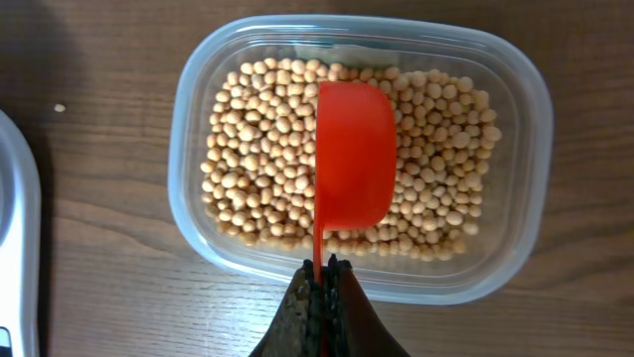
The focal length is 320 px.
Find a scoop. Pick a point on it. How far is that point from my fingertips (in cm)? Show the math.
Where the fingertips would meet: pixel (313, 294), depth ~ 9.5 cm
Scoop: pixel (355, 150), depth ~ 10.3 cm
Forward = object depth - fingertip depth = 10.3 - 9.5 = 0.8 cm
Right of the fingertips ~ 1.3 cm
Down from the fingertips ~ -4.3 cm
Straight-line distance = sqrt(forward**2 + right**2 + down**2) = sqrt(0.8**2 + 1.3**2 + (-4.3)**2) = 4.6 cm
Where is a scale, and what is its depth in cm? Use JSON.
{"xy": [21, 197], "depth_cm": 21.5}
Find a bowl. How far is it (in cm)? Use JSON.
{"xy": [358, 41], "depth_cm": 14.1}
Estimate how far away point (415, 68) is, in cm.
15.2
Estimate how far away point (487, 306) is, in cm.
20.2
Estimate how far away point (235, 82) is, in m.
0.16
